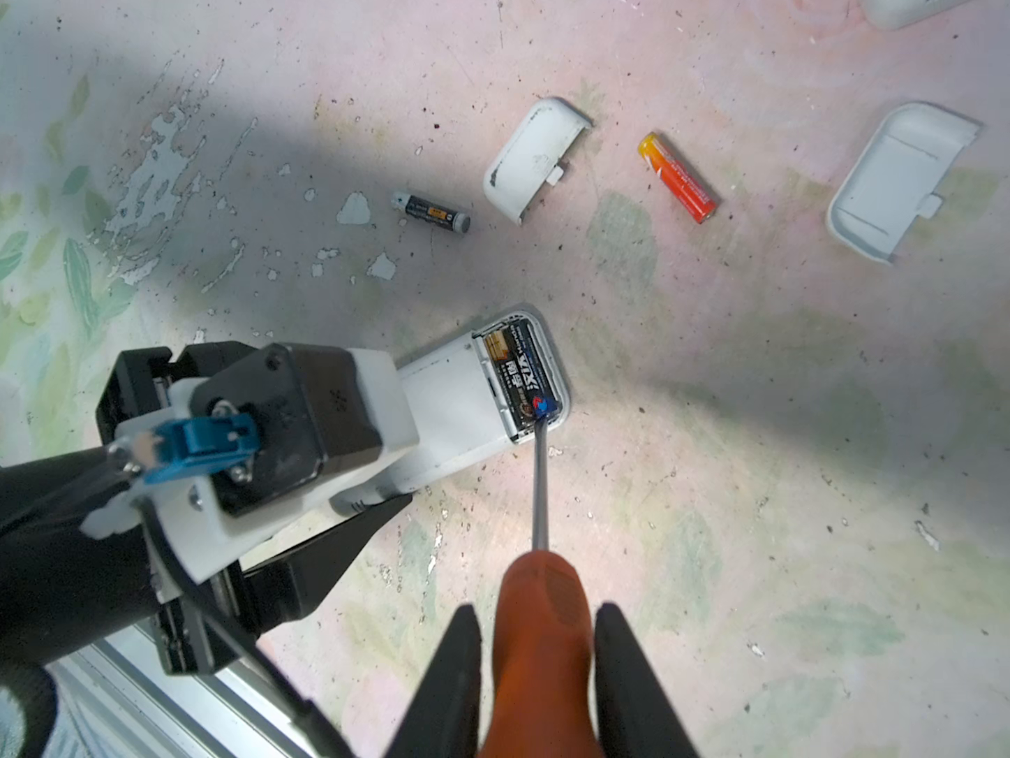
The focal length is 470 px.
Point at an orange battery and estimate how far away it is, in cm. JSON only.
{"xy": [678, 176], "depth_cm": 20.4}
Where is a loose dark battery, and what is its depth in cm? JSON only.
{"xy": [430, 211], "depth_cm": 23.6}
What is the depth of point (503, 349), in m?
0.222
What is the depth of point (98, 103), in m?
0.319
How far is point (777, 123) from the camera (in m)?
0.203
